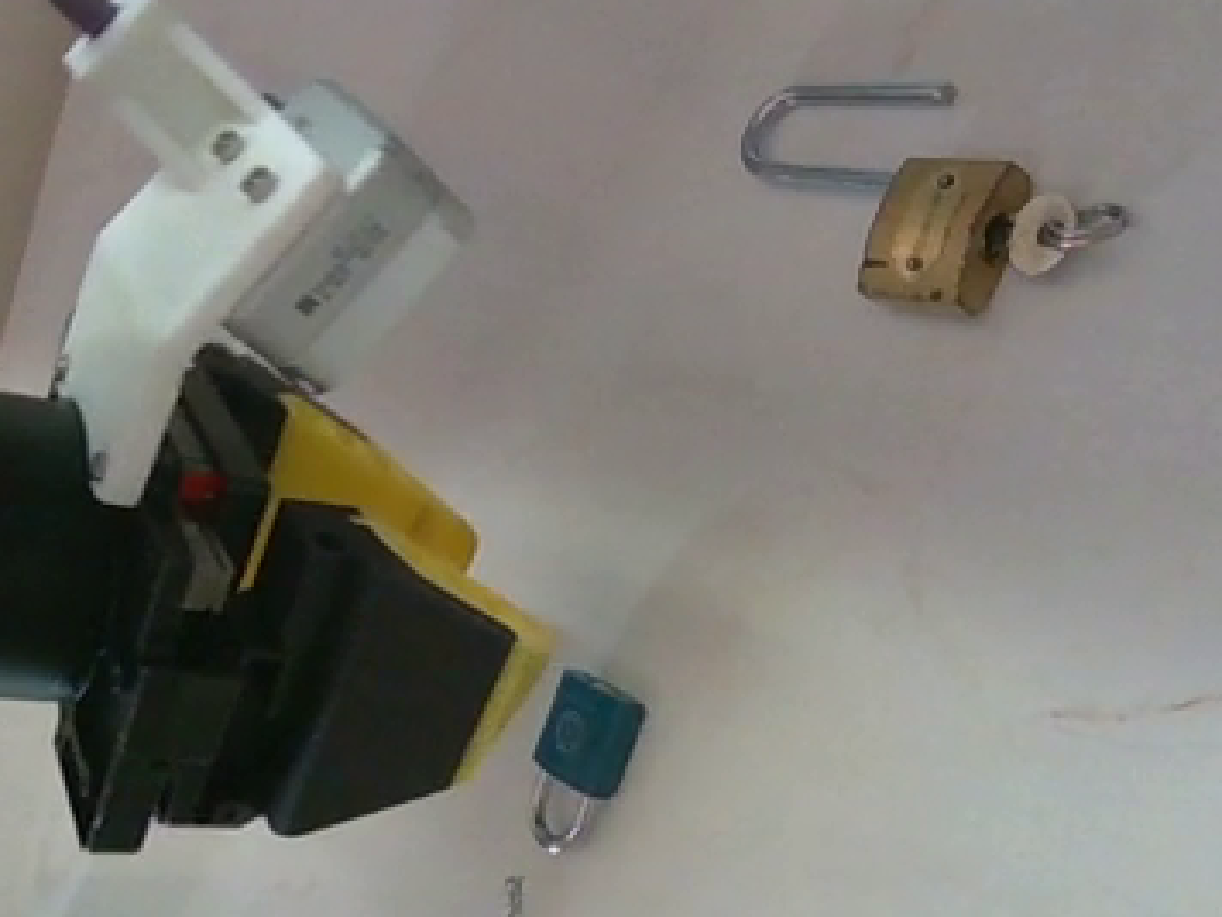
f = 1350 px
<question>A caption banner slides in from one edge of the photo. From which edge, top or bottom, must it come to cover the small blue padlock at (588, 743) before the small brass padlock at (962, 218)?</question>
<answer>bottom</answer>
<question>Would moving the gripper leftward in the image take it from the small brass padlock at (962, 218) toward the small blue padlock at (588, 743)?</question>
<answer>yes</answer>
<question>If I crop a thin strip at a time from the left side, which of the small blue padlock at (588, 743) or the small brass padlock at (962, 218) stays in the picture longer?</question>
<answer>the small brass padlock</answer>
